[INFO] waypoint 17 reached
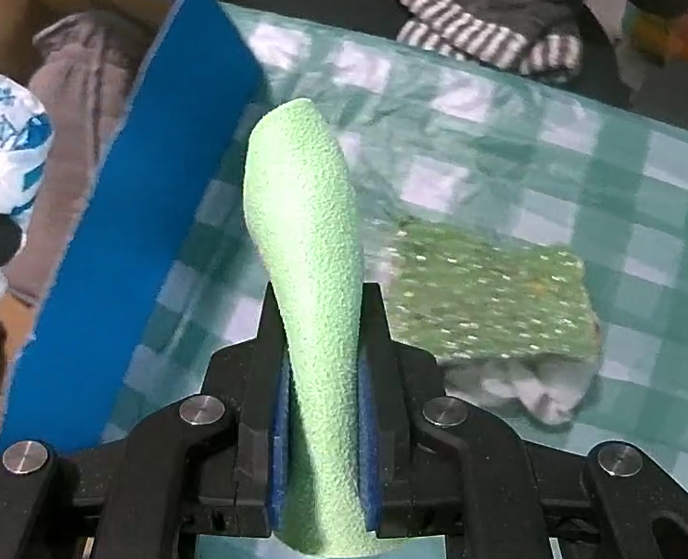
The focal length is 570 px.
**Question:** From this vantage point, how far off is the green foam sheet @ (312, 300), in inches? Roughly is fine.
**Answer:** 4 in

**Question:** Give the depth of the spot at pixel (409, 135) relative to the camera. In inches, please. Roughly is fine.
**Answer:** 14 in

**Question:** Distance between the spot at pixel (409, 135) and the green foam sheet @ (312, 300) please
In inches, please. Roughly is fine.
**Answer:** 10 in

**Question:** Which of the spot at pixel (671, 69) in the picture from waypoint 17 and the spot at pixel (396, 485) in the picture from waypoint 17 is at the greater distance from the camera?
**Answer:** the spot at pixel (671, 69) in the picture from waypoint 17

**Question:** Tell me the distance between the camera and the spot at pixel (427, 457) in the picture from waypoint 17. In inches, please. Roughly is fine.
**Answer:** 3 in

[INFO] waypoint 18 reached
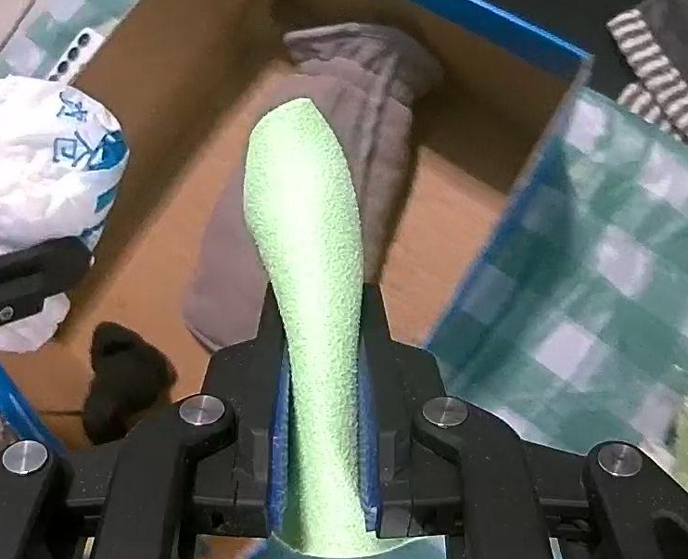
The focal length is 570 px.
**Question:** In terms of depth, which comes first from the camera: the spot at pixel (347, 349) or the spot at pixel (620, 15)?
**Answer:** the spot at pixel (347, 349)

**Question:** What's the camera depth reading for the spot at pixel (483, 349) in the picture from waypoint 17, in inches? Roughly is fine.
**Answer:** 10 in

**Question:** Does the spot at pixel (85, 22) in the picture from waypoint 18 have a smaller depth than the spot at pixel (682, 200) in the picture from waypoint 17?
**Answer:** no

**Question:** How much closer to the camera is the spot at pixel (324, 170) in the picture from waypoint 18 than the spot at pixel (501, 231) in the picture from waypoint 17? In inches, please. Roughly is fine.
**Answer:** 8 in

